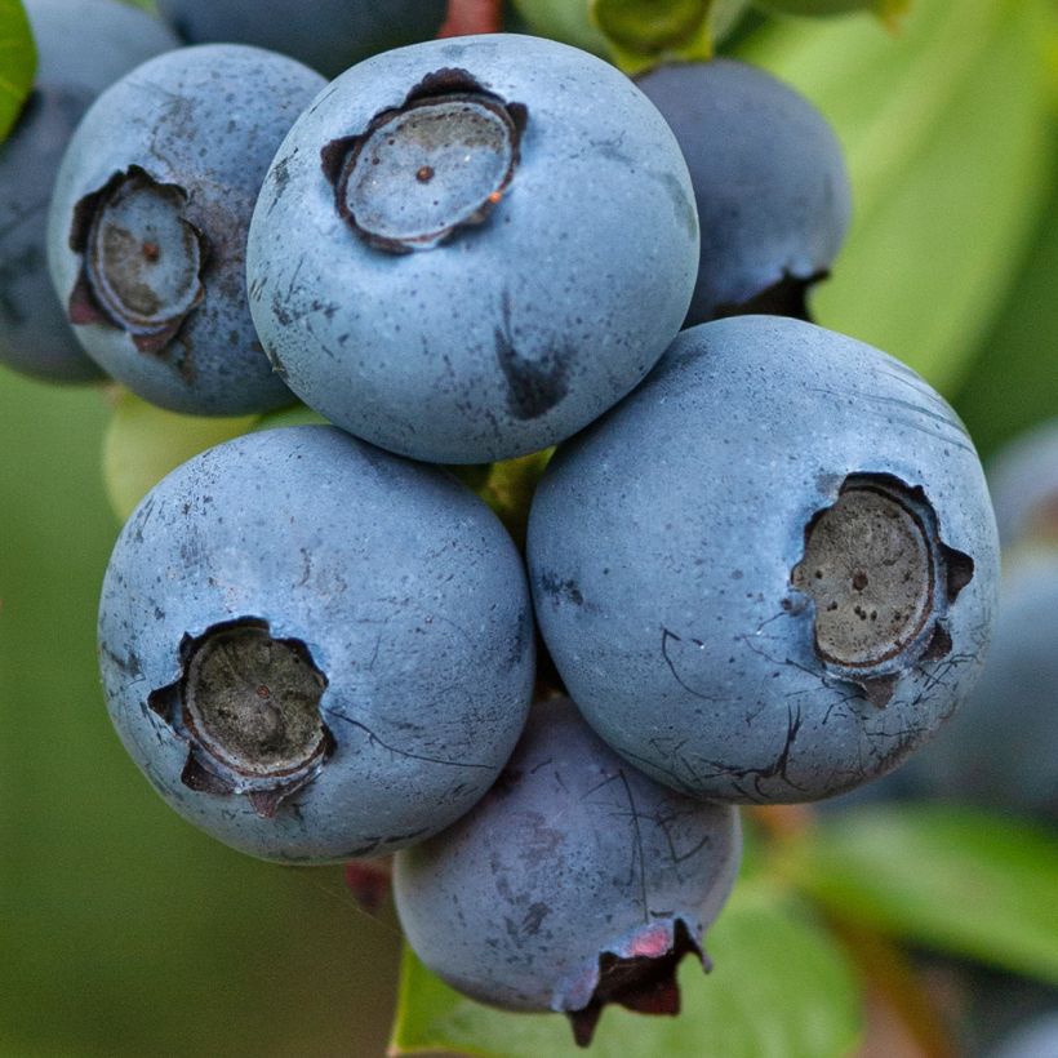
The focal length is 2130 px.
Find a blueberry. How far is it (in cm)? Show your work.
Pixel: (768, 564)
Endpoints: (694, 792), (841, 336)
Span in the image = sqrt((841 - 694)^2 + (792 - 336)^2) = 479 px
Real span: about 1.6 cm
Distance from the camera = focal length * real span / span in the image = 2130 * 1.6 / 479 = 7.1 cm
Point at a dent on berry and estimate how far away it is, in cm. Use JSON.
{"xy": [880, 582], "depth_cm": 7.1}
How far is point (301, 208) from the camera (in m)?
0.070
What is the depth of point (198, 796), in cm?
7.3
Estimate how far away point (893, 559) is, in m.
0.071
